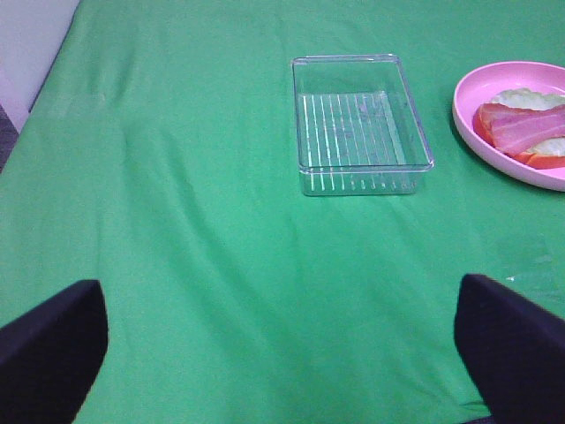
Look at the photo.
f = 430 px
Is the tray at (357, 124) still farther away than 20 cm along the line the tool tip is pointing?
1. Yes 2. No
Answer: 1
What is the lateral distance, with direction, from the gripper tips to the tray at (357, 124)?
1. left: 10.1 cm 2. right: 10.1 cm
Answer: 2
